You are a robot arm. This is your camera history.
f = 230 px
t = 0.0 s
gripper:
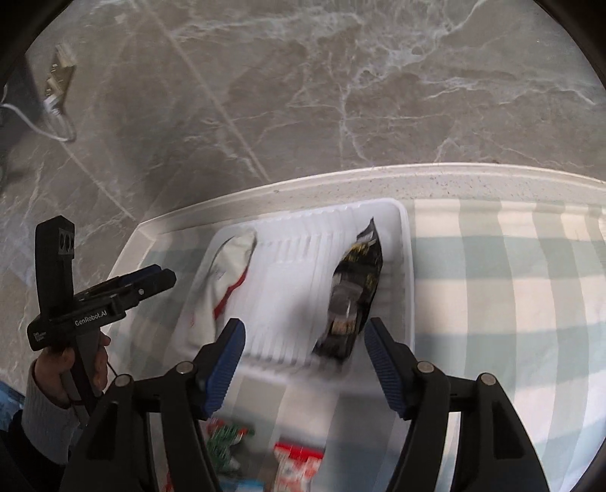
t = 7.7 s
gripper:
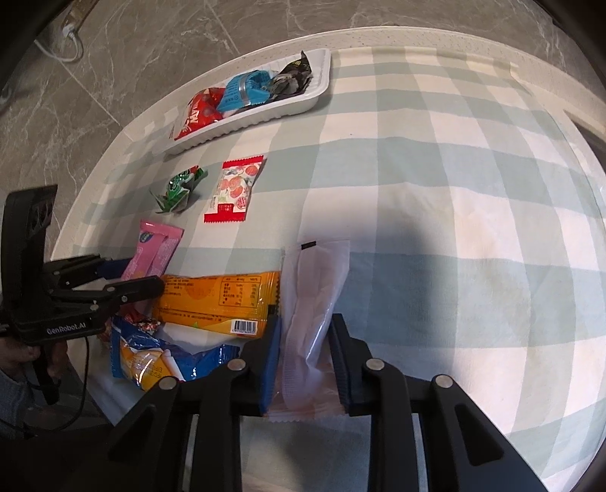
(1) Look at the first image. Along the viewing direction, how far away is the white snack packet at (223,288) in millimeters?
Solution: 281
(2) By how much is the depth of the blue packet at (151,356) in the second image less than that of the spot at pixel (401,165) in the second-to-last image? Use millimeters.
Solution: 98
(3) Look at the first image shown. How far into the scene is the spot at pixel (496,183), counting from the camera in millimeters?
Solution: 177
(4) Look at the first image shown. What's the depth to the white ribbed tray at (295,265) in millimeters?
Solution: 285
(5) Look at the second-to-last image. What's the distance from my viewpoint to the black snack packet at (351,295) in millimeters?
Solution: 195
